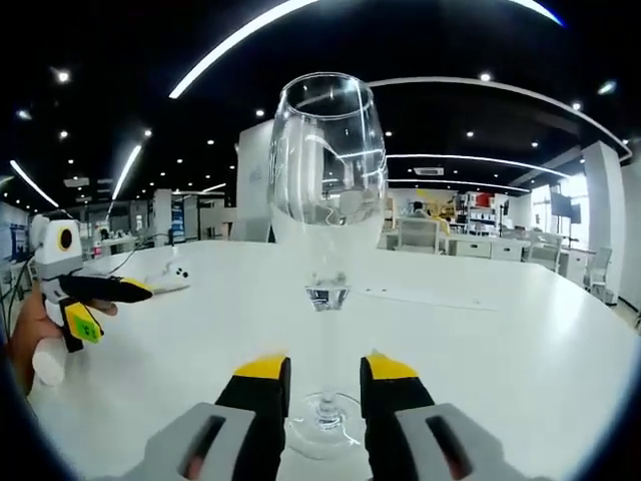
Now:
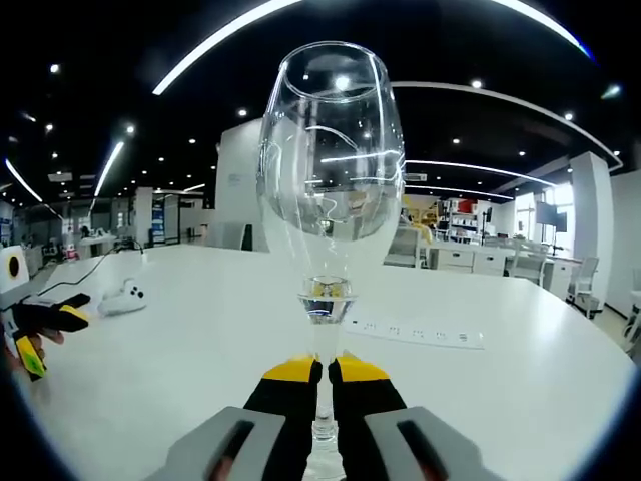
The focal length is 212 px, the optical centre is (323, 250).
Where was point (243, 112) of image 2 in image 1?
[260, 112]
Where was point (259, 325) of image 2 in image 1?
[299, 298]
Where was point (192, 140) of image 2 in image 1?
[210, 141]
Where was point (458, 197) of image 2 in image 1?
[475, 191]
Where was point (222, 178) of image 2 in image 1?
[243, 177]
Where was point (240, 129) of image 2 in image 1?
[259, 129]
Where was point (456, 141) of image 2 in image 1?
[470, 134]
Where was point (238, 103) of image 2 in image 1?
[255, 104]
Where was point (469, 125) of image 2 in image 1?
[481, 118]
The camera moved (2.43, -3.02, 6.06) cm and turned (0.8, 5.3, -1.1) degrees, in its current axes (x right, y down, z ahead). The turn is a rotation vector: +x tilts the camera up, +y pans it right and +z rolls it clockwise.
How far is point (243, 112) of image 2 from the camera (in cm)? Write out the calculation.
Match in image 1: (260, 112)
Lens distortion: too large to triangulate
Depth ≈ 258.9 cm
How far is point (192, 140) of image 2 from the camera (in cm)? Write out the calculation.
Match in image 1: (210, 141)
Lens distortion: too large to triangulate
Depth ≈ 319.4 cm
